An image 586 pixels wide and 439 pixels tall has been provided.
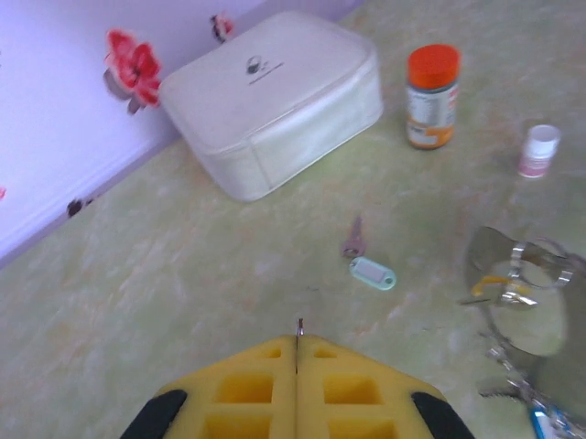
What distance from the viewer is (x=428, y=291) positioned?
339mm

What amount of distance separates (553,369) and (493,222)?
142mm

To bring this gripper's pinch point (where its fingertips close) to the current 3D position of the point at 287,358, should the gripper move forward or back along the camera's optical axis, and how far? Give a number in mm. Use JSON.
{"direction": "back", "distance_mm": 19}

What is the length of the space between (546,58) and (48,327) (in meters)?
0.729

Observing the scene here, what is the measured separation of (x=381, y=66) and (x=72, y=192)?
525 millimetres

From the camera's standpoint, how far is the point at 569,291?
0.307m

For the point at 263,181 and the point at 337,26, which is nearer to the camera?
the point at 263,181

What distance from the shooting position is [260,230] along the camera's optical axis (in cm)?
43.5

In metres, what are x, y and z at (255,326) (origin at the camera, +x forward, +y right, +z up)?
(0.364, -0.039, -0.109)

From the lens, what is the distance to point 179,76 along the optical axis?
516 mm

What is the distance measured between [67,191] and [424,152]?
0.525 meters

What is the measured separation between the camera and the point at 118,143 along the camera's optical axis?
56.5 centimetres

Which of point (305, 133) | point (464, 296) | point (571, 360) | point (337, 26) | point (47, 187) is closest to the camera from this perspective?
point (571, 360)

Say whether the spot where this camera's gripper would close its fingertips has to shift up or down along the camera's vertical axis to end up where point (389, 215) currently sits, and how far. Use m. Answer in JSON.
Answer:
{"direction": "up", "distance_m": 0.034}

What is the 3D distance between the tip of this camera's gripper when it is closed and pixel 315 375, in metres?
0.026

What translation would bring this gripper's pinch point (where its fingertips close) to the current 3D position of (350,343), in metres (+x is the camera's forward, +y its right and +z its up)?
(0.234, 0.051, -0.084)

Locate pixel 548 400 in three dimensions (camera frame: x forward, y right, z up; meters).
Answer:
(0.266, 0.191, -0.135)

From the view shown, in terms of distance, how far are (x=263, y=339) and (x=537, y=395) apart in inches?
9.11

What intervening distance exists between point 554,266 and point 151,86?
56.9 cm

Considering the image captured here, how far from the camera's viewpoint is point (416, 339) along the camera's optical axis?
317 mm

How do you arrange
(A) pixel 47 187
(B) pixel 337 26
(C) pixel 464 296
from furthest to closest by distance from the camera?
1. (A) pixel 47 187
2. (B) pixel 337 26
3. (C) pixel 464 296

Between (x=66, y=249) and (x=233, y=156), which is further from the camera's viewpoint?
(x=66, y=249)

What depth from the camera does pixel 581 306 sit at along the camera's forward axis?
0.297 metres

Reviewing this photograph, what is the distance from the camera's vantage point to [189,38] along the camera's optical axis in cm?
55.3

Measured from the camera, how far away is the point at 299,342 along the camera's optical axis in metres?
0.084

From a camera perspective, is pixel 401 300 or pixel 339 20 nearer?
pixel 401 300

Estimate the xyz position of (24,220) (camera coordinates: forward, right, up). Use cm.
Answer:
(53.4, -40.3, -0.3)
